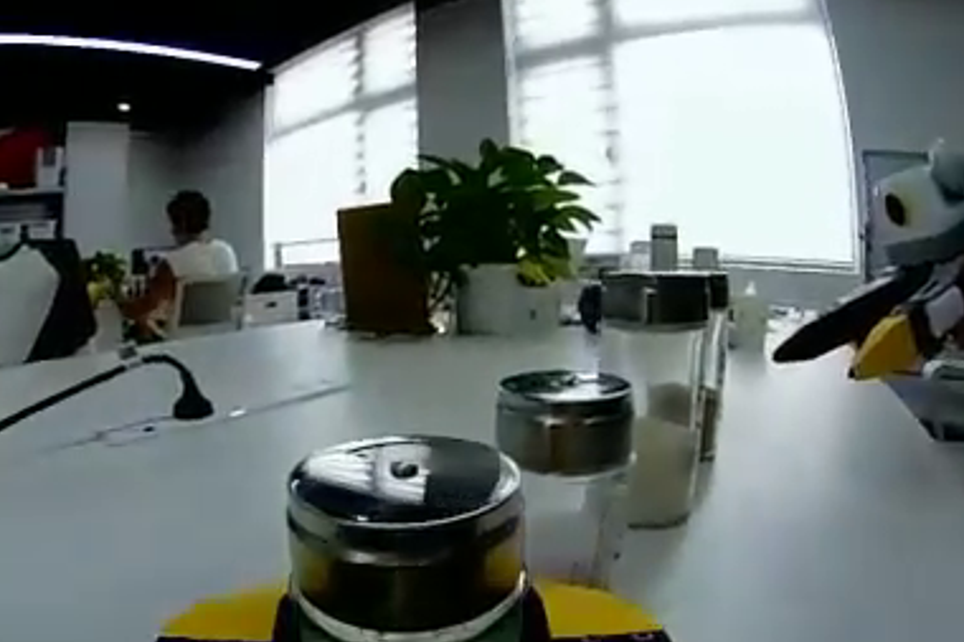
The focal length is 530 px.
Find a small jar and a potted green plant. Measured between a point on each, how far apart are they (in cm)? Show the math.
Small jar: at (407, 524), depth ≈ 8.1 cm
Potted green plant: at (495, 219), depth ≈ 93.4 cm
Offset across the image ≈ 30.6 cm
Depth offset = 93.4 − 8.1 = 85.3 cm
Total distance = √(offset across the image² + depth offset²) = √(30.6² + 85.3²) = 90.6 cm
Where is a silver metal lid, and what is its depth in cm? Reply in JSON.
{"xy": [564, 422], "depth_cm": 14.4}
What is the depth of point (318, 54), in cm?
359.9
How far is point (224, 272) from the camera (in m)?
2.515
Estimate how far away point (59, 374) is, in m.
0.681
